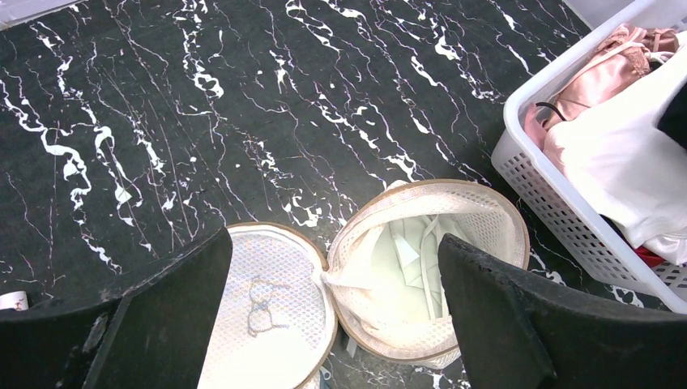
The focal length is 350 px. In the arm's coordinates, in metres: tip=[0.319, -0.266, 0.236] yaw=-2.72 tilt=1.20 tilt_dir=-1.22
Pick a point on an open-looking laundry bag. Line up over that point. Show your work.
Open-looking laundry bag: at (375, 312)
Going straight down, the gripper lands at: (302, 284)
Error right in the picture ≈ 0.058 m
Error up in the picture ≈ -0.027 m
Picture right, in the arm's axes = (cos(yaw), sin(yaw)) = (cos(-2.72), sin(-2.72)) = (-0.912, -0.409)
Picture up, in the arm's axes = (-sin(yaw), cos(yaw)) = (0.409, -0.912)
Move = error right · picture right + error up · picture up = 0.058 · (-0.912, -0.409) + (-0.027) · (0.409, -0.912) = (-0.064, 0.001) m
Goal = tip + move = (0.319, -0.266) + (-0.064, 0.001) = (0.255, -0.265) m
Length of the move = √((-0.064)² + 0.001²) = 0.064 m
Already lined up (within 0.02 m)? 0.064 ≥ 0.02, so no
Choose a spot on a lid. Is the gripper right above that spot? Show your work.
Lid: at (275, 322)
Going straight down, the gripper lands at: (302, 284)
Error right in the picture ≈ -0.024 m
Error up in the picture ≈ -0.036 m
Picture right, in the arm's axes = (cos(yaw), sin(yaw)) = (cos(-2.72), sin(-2.72)) = (-0.912, -0.409)
Picture up, in the arm's axes = (-sin(yaw), cos(yaw)) = (0.409, -0.912)
Move = error right · picture right + error up · picture up = -0.024 · (-0.912, -0.409) + (-0.036) · (0.409, -0.912) = (0.007, 0.043) m
Goal = tip + move = (0.319, -0.266) + (0.007, 0.043) = (0.326, -0.223) m
Length of the move = √(0.007² + 0.043²) = 0.044 m
Lined up (within 0.02 m)? 0.044 ≥ 0.02, so no
